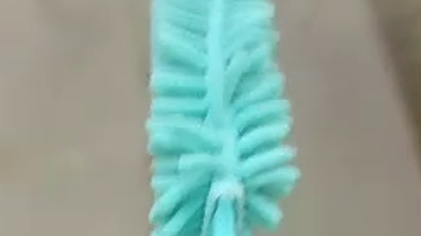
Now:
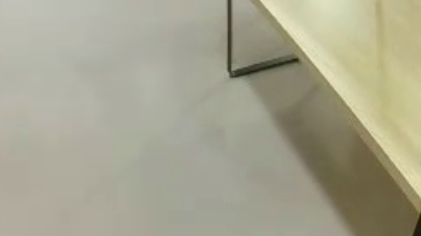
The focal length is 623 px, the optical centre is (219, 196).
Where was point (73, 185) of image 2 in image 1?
[132, 63]
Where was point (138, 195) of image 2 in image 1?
hidden
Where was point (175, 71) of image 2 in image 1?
out of view
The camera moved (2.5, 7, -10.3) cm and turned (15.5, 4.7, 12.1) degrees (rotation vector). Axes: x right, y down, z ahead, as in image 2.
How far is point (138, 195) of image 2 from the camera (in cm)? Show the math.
In image 1: hidden, so can't triangulate
Depth ~ 69.0 cm
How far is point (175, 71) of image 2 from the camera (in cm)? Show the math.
In image 1: out of view, so can't triangulate
Depth ~ 82.5 cm
